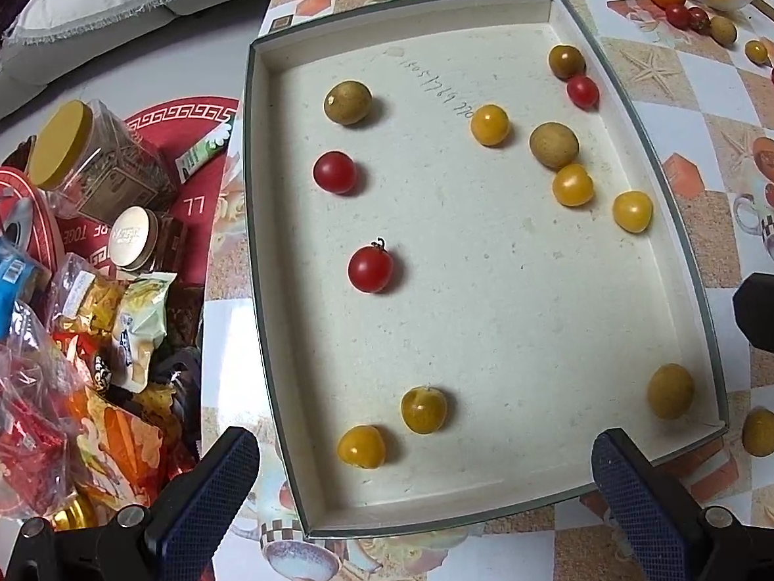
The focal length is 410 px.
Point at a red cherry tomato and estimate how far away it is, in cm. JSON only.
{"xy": [371, 266], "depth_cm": 18.7}
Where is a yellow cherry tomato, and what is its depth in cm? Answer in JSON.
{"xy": [360, 447], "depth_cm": 17.6}
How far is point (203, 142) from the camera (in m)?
0.439
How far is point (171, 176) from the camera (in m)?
0.441
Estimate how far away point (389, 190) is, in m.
0.211
